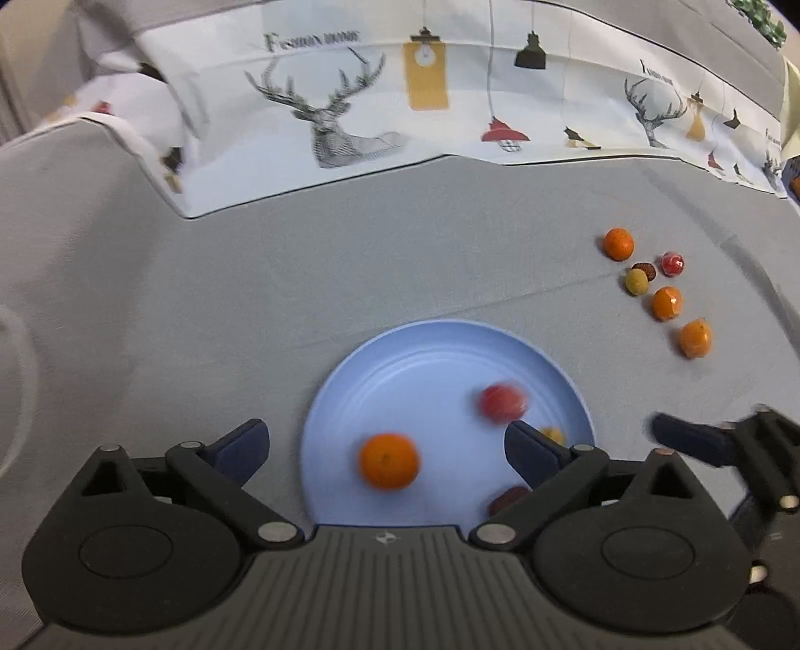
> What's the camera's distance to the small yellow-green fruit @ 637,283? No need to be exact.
Approx. 32 cm.
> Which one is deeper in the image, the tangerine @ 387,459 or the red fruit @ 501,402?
The red fruit.
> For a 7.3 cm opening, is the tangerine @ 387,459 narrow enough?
Yes.
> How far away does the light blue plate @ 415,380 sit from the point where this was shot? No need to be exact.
Approx. 26 cm.
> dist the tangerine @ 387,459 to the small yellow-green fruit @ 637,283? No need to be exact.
Approx. 31 cm.
